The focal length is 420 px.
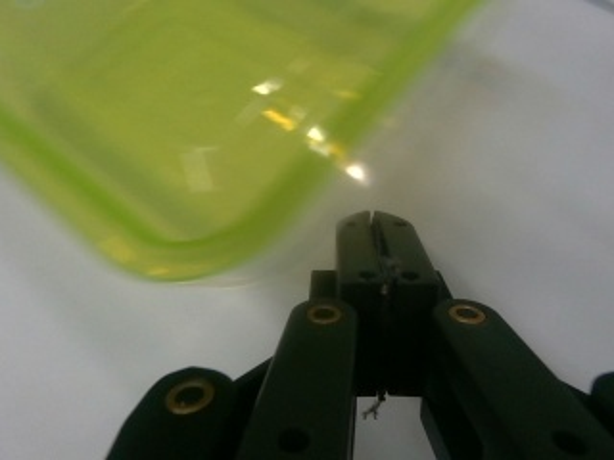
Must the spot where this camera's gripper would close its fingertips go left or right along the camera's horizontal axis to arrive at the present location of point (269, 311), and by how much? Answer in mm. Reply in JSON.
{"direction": "left", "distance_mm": 24}

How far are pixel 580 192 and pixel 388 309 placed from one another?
0.08 metres

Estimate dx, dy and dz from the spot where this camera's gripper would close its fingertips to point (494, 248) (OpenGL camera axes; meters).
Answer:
(0.038, 0.001, -0.004)

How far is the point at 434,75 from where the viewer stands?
5.66 inches

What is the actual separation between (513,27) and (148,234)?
0.476ft

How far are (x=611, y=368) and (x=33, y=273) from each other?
0.16 metres

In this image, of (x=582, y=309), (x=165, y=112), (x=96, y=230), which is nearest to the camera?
(x=582, y=309)

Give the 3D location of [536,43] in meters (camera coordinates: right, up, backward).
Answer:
(0.082, 0.067, -0.143)

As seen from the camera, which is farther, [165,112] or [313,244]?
[165,112]

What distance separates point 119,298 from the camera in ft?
0.41

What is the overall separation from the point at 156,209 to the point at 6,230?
0.05 m

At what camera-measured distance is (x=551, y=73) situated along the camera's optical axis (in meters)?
0.14

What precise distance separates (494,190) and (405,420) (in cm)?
7.3

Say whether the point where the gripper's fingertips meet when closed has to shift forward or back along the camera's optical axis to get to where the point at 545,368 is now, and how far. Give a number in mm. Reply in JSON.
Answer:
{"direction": "back", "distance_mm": 56}

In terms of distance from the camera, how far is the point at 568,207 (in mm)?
117

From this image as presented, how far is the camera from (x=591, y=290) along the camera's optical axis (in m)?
0.11

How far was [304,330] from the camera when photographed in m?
0.07

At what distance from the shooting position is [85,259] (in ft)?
0.43

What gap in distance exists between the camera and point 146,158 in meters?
0.14

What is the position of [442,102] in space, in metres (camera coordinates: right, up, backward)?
(0.046, 0.043, -0.139)

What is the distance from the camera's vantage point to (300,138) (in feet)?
0.44

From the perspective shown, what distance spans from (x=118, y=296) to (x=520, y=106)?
0.459 ft

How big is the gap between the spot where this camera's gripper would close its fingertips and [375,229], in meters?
0.02

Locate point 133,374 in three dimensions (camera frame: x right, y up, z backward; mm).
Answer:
(-47, -39, -115)

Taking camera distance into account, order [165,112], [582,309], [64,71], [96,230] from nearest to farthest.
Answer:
[582,309] < [96,230] < [165,112] < [64,71]

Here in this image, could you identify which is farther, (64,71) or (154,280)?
(64,71)

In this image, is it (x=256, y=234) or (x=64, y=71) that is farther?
(x=64, y=71)
